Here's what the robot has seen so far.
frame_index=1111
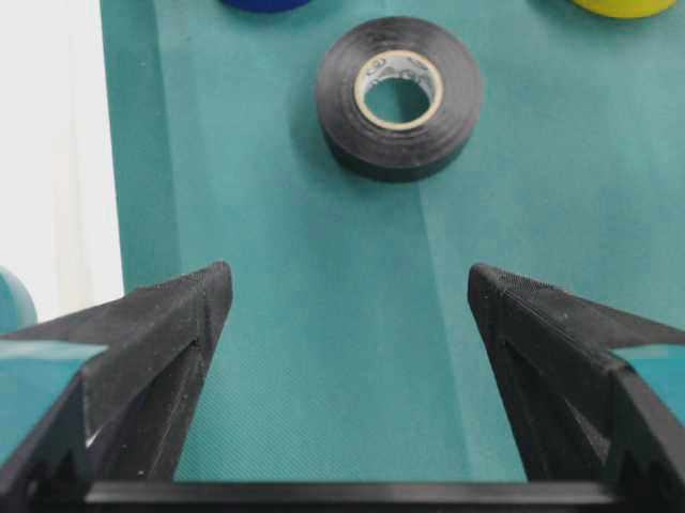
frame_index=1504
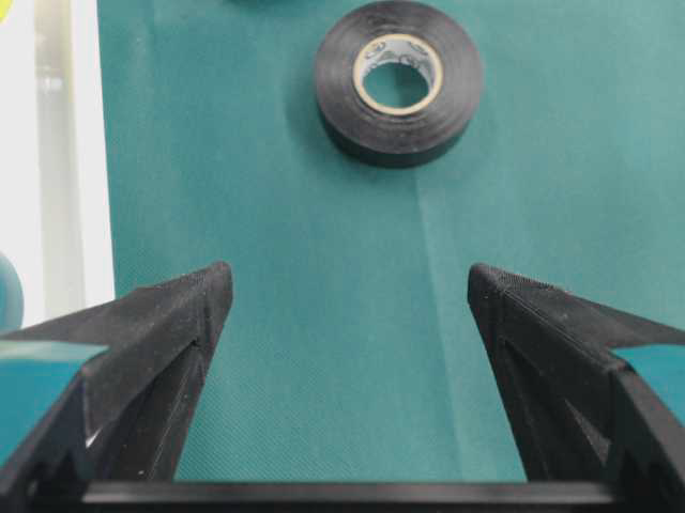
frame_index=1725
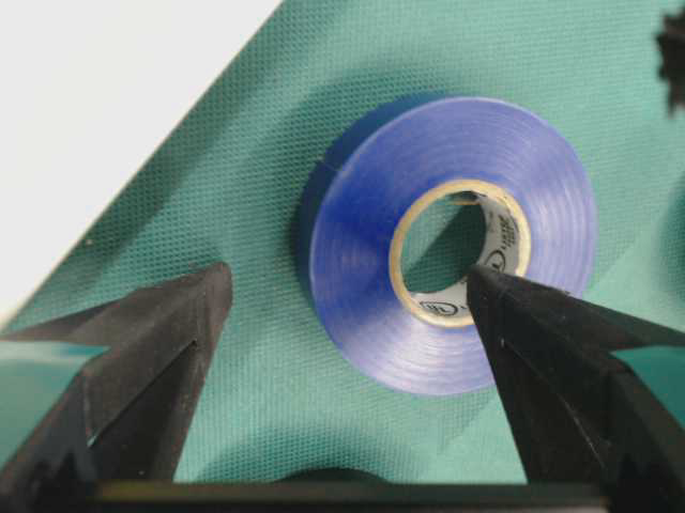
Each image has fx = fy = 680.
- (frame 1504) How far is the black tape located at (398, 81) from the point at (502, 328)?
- About 188 mm, straight-line.
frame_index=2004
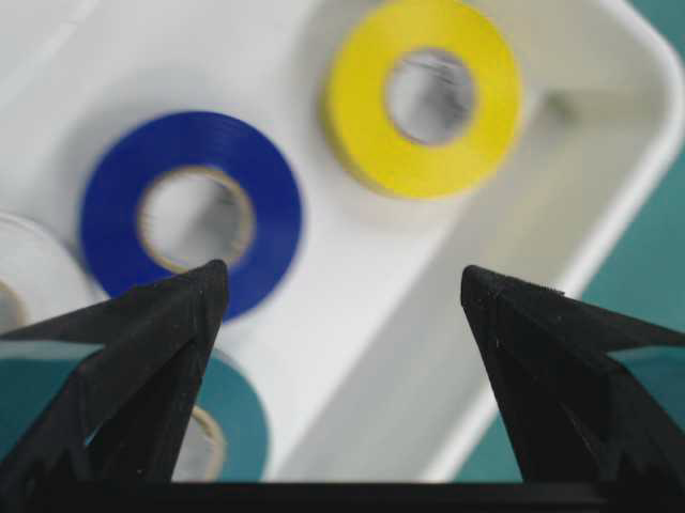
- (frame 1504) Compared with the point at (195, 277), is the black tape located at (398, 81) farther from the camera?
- Yes.
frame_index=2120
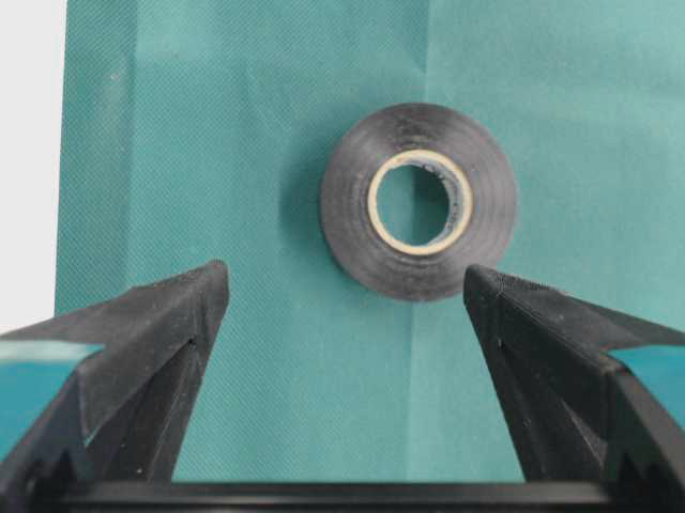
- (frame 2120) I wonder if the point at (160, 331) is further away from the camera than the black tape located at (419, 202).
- No.
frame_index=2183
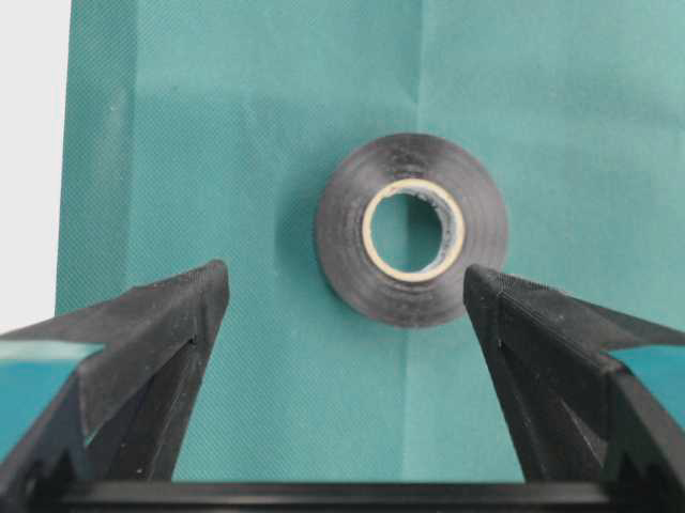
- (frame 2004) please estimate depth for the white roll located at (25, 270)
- Around 220 mm.
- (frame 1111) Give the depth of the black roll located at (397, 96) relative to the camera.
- I'd estimate 307 mm.
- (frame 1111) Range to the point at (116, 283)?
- That's 244 mm.
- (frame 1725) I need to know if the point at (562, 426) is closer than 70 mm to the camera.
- No.
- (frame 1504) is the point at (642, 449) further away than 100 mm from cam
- No.
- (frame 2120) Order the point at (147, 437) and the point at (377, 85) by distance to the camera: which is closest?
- The point at (147, 437), by the look of it.
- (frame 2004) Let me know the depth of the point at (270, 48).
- Maybe 255 mm.
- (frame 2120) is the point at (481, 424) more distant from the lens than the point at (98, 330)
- Yes.
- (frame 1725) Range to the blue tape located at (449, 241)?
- About 184 mm.
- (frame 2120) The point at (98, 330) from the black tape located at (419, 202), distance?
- Roughly 164 mm.
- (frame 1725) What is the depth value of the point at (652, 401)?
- Looks like 89 mm.
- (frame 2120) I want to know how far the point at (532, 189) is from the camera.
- 264 mm.
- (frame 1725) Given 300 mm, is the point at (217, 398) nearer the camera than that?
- Yes.
